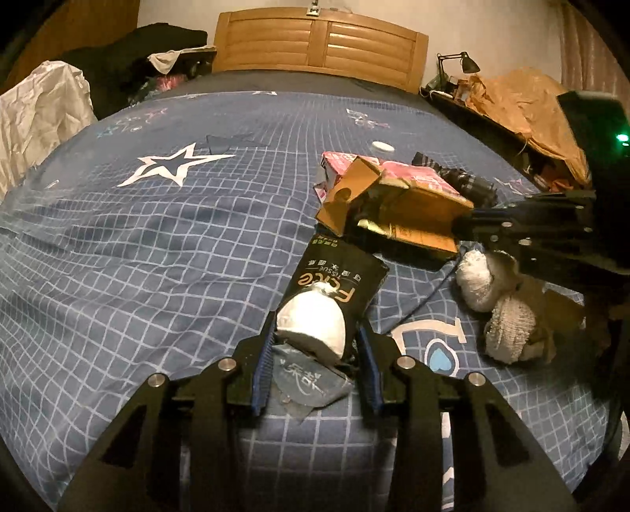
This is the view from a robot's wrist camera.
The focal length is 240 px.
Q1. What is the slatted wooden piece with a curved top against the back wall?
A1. It is the headboard of a bed.

Q2. Is pixel (x=512, y=244) nearer to the camera than pixel (x=225, y=254), or the other way round?
A2. pixel (x=512, y=244)

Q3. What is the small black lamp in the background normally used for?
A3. Lighting up a nearby area

Q4. please estimate depth for pixel (x=309, y=388)
[centimetres] Leave out the unit.
A4. 9.4

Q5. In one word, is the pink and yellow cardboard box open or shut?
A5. Open

Q6. what is distance of the spot at (x=335, y=284) to the camera
[centimetres] Leave out the unit.
A6. 10.7

Q7. distance from camera to pixel (x=143, y=321)? [centimetres] Leave out the unit.
A7. 10.5

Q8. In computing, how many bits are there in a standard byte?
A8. Eight bits

